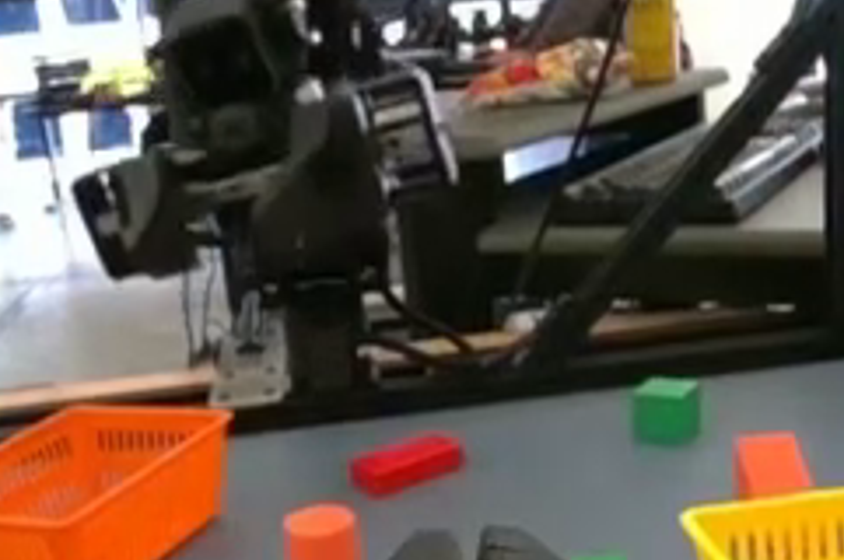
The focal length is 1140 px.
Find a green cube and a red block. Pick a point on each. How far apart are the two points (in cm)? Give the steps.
Green cube: pixel (670, 407), depth ≈ 64.8 cm
Red block: pixel (411, 460), depth ≈ 64.2 cm
Gap across the image ≈ 15.1 cm
Depth gap = 64.8 - 64.2 = 0.6 cm
Straight-line distance = √(gap across the image² + depth gap²) = √(15.1² + 0.6²) = 15.1 cm
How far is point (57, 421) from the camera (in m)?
0.644
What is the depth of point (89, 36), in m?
4.668
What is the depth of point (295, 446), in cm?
72.1
